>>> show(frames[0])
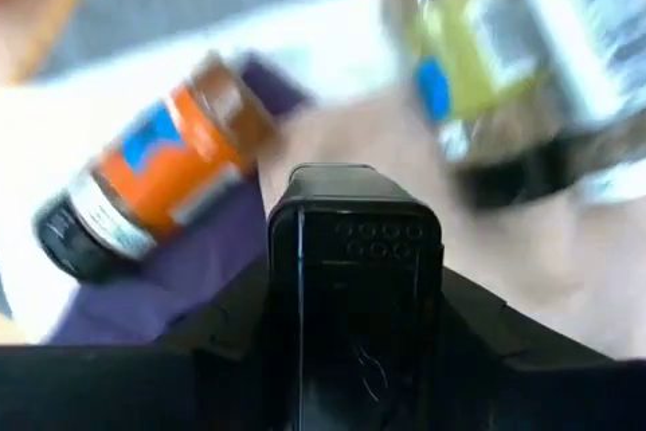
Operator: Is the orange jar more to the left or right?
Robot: Left.
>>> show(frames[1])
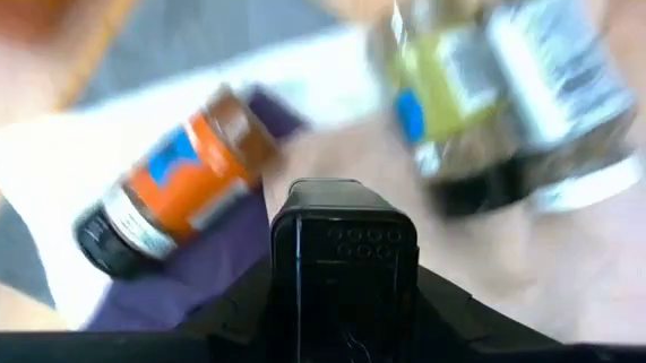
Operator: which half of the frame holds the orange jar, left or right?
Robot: Left.
